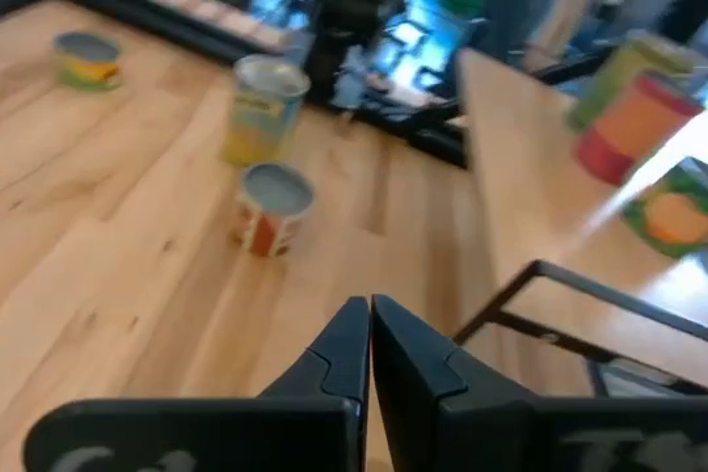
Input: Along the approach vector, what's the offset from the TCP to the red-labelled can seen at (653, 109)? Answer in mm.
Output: 257 millimetres.
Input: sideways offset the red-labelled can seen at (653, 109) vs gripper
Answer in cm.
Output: 24.9 centimetres right.
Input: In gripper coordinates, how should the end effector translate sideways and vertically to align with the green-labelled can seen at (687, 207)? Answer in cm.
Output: 24.9 centimetres right / 2.6 centimetres down.
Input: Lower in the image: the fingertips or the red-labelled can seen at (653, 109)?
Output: The fingertips.
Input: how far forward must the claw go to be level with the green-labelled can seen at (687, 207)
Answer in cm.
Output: 20.0 centimetres.
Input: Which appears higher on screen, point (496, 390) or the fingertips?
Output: The fingertips.
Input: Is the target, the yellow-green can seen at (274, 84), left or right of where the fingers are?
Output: Left.
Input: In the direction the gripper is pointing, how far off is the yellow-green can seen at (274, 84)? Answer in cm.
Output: 32.4 centimetres.
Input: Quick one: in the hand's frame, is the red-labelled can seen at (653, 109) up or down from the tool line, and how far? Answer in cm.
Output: 3.9 centimetres up.
